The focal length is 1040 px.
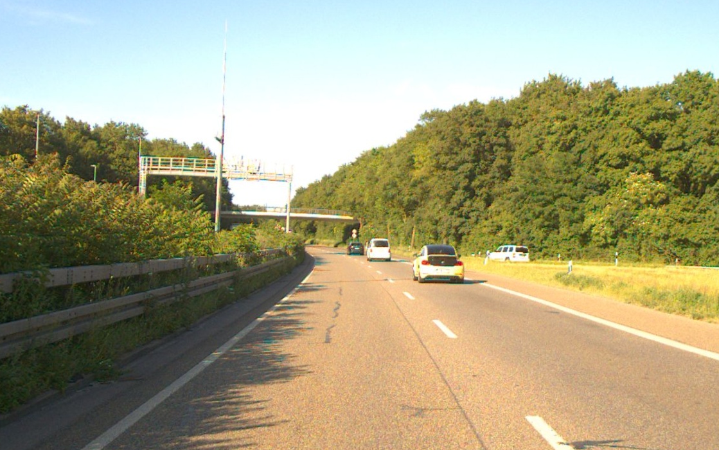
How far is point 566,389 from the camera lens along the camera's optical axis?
11119 mm

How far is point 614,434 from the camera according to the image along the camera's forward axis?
8.48 meters

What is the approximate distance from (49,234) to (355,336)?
19.9ft

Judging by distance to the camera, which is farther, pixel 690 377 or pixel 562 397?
pixel 690 377

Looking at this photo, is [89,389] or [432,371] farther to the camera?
[432,371]

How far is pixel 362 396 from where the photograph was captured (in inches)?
416

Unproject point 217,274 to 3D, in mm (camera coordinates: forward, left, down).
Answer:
(24133, 3281, 1097)

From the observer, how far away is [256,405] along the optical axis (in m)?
9.82

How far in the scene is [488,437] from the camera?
27.4 feet

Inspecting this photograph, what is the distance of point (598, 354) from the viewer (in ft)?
48.4

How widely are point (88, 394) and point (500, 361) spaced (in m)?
5.45

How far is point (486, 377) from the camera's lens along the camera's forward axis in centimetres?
1209

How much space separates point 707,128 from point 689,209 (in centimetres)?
604

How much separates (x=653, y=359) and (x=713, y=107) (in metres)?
68.7

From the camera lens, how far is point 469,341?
16.7 meters

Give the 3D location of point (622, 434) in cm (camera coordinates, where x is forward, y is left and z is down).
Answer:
(855, -219, 167)

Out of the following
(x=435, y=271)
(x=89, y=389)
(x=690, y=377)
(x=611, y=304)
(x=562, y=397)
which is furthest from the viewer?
(x=435, y=271)

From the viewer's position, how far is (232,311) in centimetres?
2296

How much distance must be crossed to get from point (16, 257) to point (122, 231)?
430cm

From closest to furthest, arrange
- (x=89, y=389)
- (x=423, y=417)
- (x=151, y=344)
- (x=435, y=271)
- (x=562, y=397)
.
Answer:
1. (x=423, y=417)
2. (x=562, y=397)
3. (x=89, y=389)
4. (x=151, y=344)
5. (x=435, y=271)

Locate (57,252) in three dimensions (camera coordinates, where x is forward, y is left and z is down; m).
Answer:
(12.59, 3.61, 0.31)

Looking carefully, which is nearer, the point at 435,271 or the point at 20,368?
the point at 20,368

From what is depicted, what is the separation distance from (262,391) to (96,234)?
4597 millimetres
